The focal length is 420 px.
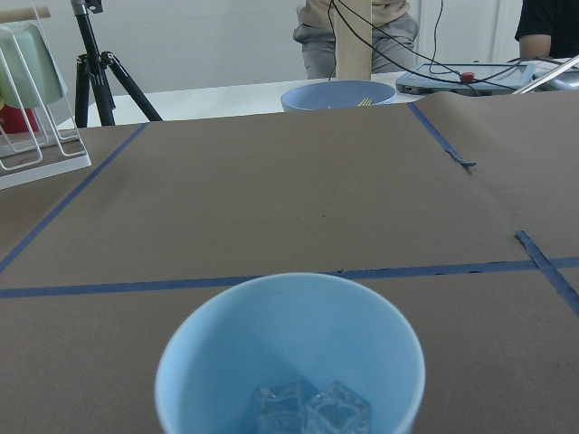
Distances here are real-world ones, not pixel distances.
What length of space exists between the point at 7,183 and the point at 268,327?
1.466ft

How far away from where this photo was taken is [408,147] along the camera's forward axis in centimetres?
47.6

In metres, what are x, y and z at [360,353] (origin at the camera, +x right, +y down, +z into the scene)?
(0.026, 0.049, 0.153)

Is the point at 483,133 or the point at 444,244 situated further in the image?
the point at 483,133

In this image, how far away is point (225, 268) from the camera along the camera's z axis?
0.31m

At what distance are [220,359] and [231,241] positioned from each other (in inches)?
7.39

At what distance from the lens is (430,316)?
0.25 meters

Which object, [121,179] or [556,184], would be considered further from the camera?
[121,179]

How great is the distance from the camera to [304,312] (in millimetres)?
158

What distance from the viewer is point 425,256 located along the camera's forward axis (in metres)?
0.30

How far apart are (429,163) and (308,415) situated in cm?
33.2

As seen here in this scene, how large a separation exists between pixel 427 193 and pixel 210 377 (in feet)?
0.93

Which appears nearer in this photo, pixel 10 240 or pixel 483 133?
pixel 10 240

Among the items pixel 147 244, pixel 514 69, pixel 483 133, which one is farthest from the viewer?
pixel 514 69

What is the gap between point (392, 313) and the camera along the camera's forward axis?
134 millimetres

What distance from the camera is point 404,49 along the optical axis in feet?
4.66

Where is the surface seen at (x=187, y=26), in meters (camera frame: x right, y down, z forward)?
(-0.551, -1.041, 2.267)

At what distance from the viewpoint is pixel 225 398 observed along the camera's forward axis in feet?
0.53

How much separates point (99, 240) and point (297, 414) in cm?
26.3

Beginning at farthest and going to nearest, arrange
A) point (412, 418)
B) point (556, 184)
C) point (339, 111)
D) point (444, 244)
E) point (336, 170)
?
point (339, 111) > point (336, 170) > point (556, 184) > point (444, 244) > point (412, 418)

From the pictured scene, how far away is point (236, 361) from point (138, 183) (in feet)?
1.12

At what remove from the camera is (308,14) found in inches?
57.71

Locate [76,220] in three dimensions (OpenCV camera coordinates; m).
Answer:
(-0.200, 0.001, 0.394)
